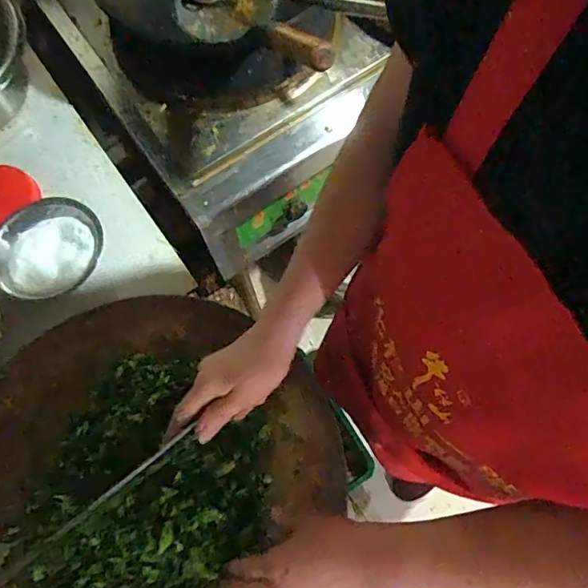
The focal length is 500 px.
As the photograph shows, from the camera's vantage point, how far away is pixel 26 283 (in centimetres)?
71.6

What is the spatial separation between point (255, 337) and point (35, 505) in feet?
1.053

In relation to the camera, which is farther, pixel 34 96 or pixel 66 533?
pixel 34 96

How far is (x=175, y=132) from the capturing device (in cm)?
80.8

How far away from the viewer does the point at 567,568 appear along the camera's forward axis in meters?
0.373

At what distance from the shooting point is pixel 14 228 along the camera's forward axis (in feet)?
2.450

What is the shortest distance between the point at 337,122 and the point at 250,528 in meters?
0.576

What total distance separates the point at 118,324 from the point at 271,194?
31.7cm

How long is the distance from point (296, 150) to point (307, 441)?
1.411 feet

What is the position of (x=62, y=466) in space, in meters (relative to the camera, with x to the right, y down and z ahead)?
(-0.258, 0.191, 0.561)

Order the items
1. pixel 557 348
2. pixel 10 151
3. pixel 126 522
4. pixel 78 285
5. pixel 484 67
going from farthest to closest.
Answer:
pixel 10 151, pixel 78 285, pixel 126 522, pixel 557 348, pixel 484 67

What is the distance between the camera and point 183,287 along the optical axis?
2.531ft

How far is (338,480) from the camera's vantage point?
563mm

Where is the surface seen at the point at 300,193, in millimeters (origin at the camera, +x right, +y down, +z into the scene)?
(11, -179, 881)

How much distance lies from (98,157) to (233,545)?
0.633 metres

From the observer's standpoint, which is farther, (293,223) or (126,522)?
(293,223)

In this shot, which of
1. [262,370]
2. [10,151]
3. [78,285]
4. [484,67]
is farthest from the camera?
[10,151]

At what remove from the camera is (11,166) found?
81.3 cm

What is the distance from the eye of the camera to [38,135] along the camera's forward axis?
0.839m

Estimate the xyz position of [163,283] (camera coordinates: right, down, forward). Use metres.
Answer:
(-0.200, -0.017, 0.766)

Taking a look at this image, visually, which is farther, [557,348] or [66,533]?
[66,533]

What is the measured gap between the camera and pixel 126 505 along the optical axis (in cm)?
53.5

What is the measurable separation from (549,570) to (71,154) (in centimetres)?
83.8
